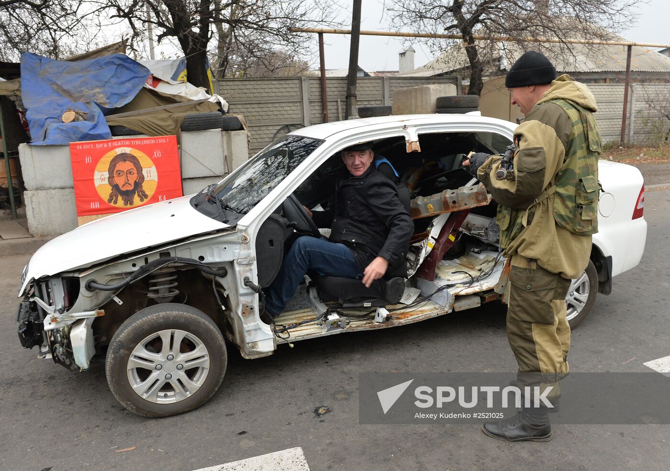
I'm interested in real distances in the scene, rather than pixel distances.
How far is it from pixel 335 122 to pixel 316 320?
62.1 inches

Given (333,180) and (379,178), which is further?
(333,180)

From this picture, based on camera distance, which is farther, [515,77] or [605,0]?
[605,0]

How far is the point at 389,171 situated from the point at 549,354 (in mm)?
1812

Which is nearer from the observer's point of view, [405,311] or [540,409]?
[540,409]

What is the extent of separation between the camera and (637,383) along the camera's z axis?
3.53 m

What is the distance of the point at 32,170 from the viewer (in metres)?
7.69

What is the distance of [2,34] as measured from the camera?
432 inches

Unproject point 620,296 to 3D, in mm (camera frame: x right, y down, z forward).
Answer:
(2784, 595, 5164)

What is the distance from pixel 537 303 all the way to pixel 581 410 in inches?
36.4

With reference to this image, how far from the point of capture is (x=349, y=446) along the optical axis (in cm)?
291

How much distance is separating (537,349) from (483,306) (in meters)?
2.10

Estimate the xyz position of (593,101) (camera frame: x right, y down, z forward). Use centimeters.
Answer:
(135, -70, 278)

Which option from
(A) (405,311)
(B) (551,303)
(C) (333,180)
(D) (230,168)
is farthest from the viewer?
(D) (230,168)

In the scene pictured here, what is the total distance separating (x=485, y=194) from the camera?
4.01 meters

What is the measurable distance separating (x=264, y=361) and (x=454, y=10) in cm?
1070

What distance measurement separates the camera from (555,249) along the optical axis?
2.77m

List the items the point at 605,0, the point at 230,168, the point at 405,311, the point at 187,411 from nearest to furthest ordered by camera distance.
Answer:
the point at 187,411
the point at 405,311
the point at 230,168
the point at 605,0

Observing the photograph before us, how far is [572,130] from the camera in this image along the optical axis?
2.71 m

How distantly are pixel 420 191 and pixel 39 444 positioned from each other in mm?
3449

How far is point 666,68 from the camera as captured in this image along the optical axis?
2547 centimetres

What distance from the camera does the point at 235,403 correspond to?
3412mm

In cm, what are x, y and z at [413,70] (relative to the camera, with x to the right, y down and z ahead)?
(369, -778, 2500)
